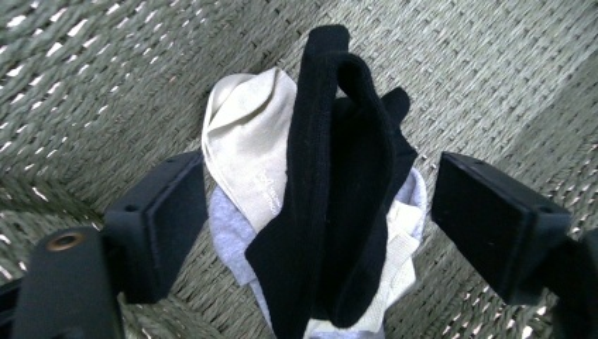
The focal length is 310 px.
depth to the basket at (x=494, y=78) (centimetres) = 22.7
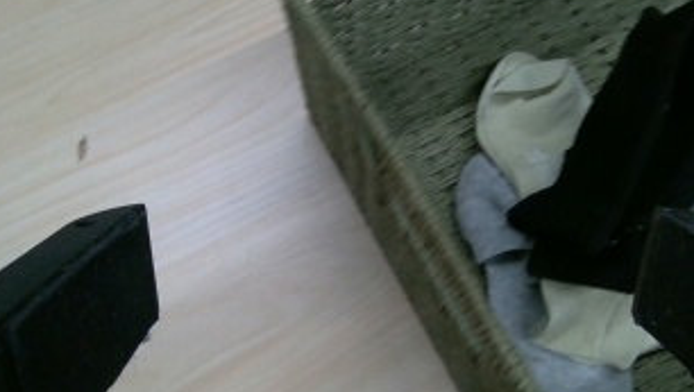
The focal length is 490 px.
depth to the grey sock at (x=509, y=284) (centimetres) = 26.2
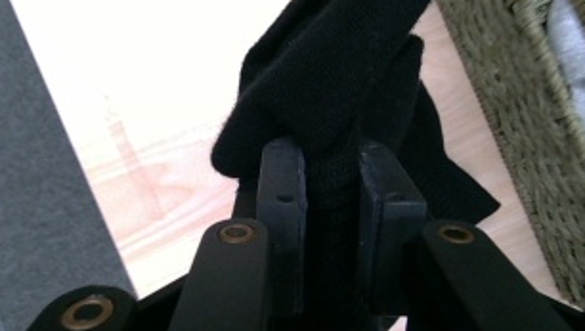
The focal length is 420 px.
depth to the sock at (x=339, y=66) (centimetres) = 9.2
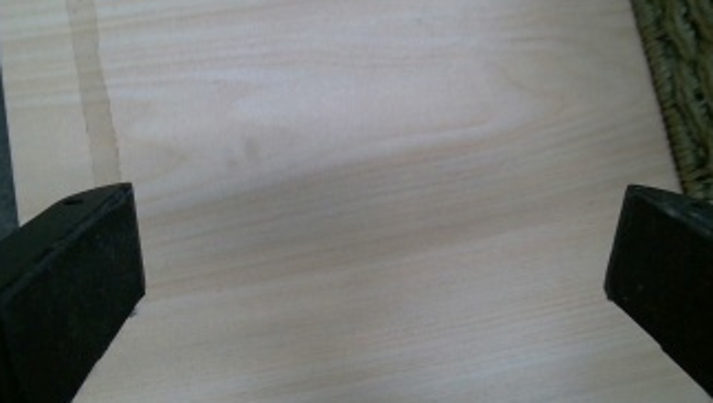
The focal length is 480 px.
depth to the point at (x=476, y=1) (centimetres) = 19.2
